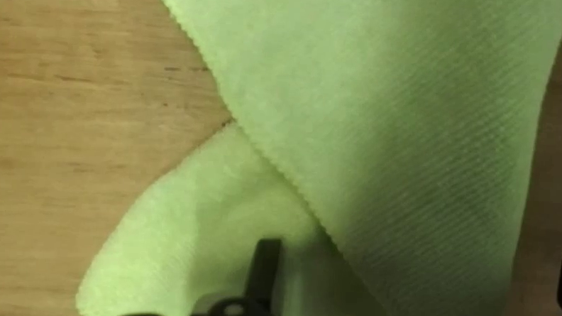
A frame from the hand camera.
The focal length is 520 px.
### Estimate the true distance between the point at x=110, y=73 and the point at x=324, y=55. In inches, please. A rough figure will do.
about 3 inches

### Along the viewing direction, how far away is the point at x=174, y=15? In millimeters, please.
about 170 millimeters

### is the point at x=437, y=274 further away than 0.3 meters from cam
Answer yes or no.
no

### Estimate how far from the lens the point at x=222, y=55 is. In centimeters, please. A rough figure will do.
about 17 centimeters

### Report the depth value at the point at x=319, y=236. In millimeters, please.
about 160 millimeters

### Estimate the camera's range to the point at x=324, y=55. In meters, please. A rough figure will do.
about 0.15 meters

